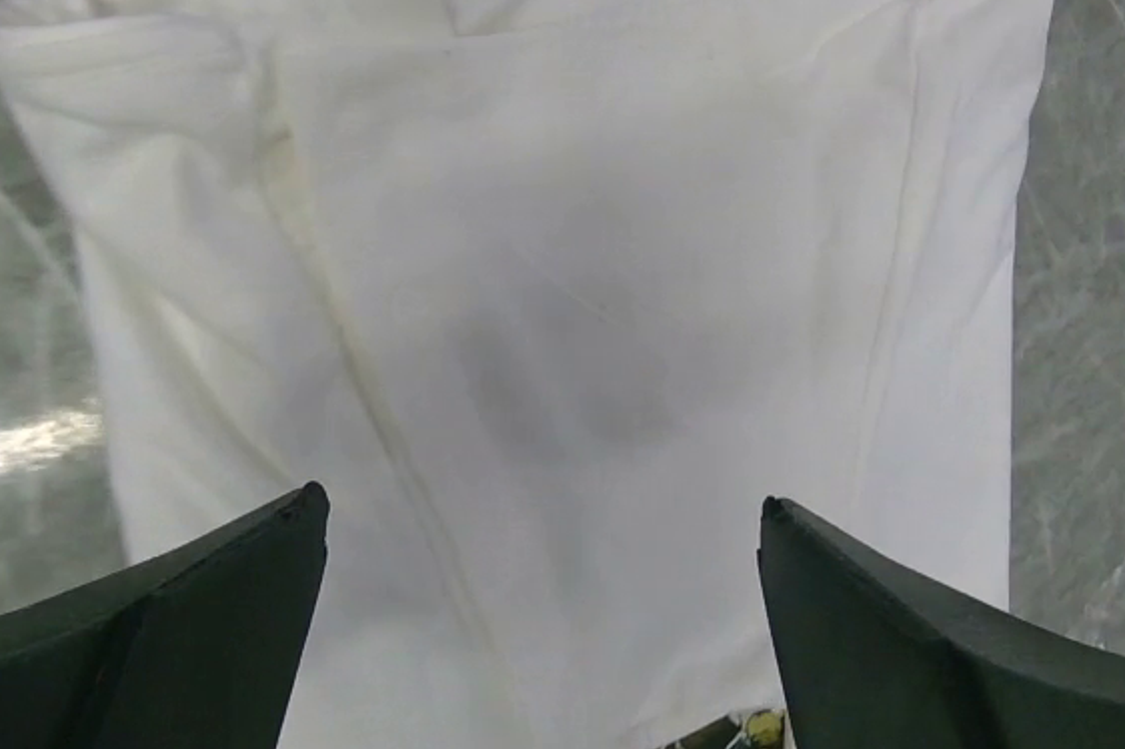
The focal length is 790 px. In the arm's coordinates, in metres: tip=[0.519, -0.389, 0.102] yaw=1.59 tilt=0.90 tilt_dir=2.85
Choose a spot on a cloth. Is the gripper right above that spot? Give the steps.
Cloth: at (475, 231)
Where the gripper would land: (457, 471)
Gap right in the picture ~ 0.004 m
Gap up in the picture ~ 0.067 m
Picture right, in the arm's axes = (cos(yaw), sin(yaw)) = (cos(1.59), sin(1.59)) = (-0.019, 1.000)
Picture up, in the arm's axes = (-sin(yaw), cos(yaw)) = (-1.000, -0.019)
Move = gap right * picture right + gap up * picture up = 0.004 * (-0.019, 1.000) + 0.067 * (-1.000, -0.019) = (-0.067, 0.003) m
New position = tip + move = (0.519, -0.389) + (-0.067, 0.003) = (0.452, -0.386) m
Length of the move = sqrt((-0.067)**2 + 0.003**2) = 0.067 m
Lined up (within 0.02 m)? 0.067 >= 0.02, so no
